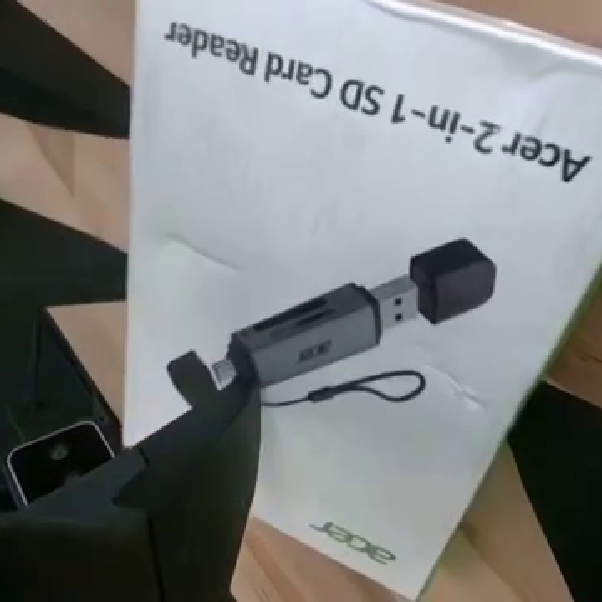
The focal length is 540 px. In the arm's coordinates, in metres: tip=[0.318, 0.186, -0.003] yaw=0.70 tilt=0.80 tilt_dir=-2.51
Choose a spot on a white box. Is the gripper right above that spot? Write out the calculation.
White box: at (367, 318)
Where the gripper would land: (396, 395)
Gap right in the image: about 0.003 m
Gap up in the image: about 0.020 m
Image right, in the arm's axes = (cos(yaw), sin(yaw)) = (cos(0.70), sin(0.70)) = (0.765, 0.644)
Image up, in the arm's axes = (-sin(yaw), cos(yaw)) = (-0.644, 0.765)
Move = gap right * image right + gap up * image up = 0.003 * (0.765, 0.644) + 0.020 * (-0.644, 0.765) = (-0.011, 0.017) m
Goal = tip + move = (0.318, 0.186) + (-0.011, 0.017) = (0.307, 0.203) m
Length of the move = sqrt((-0.011)^2 + 0.017^2) = 0.02025 m
Lined up (within 0.02 m)? 0.02025 >= 0.02, so no
